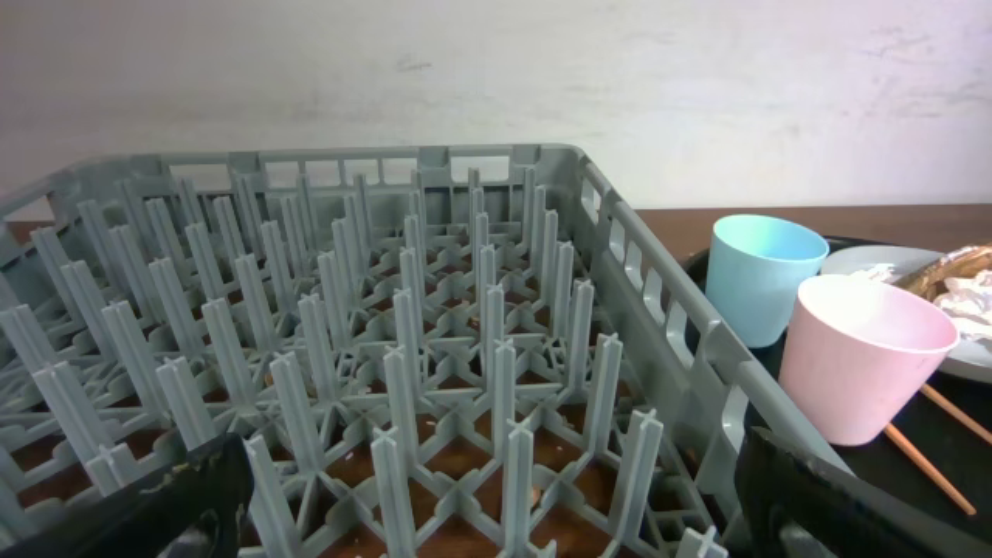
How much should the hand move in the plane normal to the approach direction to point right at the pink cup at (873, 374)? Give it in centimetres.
right: 20.2 cm and down: 9.1 cm

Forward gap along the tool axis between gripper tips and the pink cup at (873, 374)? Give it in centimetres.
14.7 cm

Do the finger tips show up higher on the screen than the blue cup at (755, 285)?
no

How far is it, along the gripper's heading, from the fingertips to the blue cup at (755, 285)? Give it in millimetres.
248 mm

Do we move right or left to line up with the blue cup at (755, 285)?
right

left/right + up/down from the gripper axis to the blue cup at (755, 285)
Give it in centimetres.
right: 18.3 cm and down: 8.9 cm

